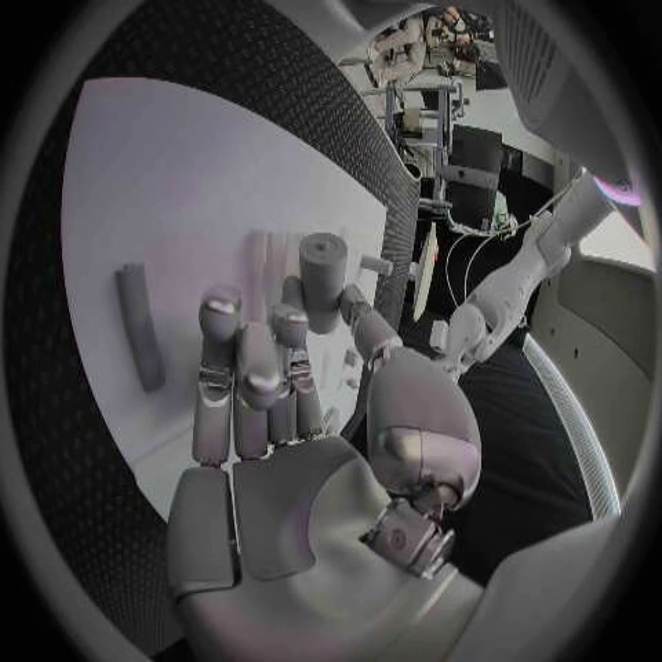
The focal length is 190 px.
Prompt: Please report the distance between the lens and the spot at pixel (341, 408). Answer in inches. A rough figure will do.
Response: 14 in from the camera.

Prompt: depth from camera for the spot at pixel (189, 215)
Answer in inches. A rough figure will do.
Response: That's 3 in.

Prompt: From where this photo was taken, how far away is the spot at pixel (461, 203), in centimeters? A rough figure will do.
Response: Close to 94 cm.

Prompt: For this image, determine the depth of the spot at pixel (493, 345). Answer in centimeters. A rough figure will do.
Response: Maybe 30 cm.

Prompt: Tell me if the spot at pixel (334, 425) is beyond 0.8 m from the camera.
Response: No

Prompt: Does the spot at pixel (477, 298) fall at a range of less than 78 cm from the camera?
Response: Yes

